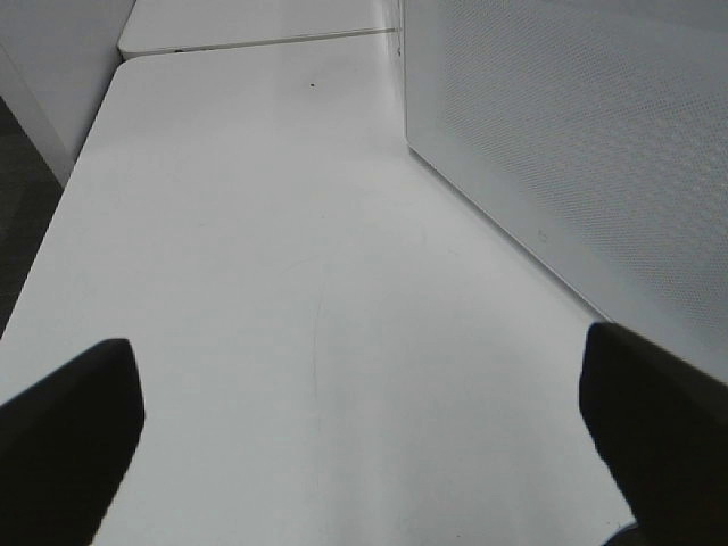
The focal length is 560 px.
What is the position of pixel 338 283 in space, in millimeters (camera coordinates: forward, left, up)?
(448, 19, -29)

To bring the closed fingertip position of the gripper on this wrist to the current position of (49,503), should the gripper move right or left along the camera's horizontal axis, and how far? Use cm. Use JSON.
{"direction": "left", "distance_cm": 4.9}

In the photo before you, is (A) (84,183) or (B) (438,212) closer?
(B) (438,212)

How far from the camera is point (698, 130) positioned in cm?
27.0

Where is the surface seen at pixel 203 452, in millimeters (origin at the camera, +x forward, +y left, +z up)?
(368, 103, -133)

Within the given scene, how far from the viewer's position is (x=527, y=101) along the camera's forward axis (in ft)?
1.204

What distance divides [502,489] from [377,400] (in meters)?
0.094

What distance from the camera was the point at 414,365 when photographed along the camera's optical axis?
0.395 meters

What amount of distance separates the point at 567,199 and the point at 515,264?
3.29 inches

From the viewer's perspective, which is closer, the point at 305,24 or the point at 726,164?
the point at 726,164

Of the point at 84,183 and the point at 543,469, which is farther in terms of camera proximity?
the point at 84,183

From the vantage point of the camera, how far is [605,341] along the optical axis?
0.111m

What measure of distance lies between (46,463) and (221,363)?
331 millimetres

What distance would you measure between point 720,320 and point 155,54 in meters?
0.679

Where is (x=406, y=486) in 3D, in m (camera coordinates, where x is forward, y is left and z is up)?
(0.342, -0.027, -0.144)

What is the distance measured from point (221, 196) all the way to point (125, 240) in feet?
0.304

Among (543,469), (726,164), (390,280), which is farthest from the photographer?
(390,280)

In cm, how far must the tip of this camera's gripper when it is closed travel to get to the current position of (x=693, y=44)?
23.4

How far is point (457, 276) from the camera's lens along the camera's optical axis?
1.447 feet

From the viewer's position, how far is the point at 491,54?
37.6cm

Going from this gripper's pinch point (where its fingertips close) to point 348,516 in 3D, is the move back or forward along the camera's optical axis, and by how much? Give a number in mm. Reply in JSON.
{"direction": "forward", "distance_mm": 213}

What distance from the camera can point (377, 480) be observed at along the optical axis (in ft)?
1.134

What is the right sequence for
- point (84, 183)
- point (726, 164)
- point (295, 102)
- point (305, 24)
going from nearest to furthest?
point (726, 164) → point (84, 183) → point (295, 102) → point (305, 24)

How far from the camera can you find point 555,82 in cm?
33.8

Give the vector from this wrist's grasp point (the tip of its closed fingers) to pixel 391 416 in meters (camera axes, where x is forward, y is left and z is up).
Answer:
(0.250, -0.020, -0.080)

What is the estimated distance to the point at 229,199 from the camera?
0.526 meters

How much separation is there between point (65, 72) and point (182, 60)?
14.5 cm
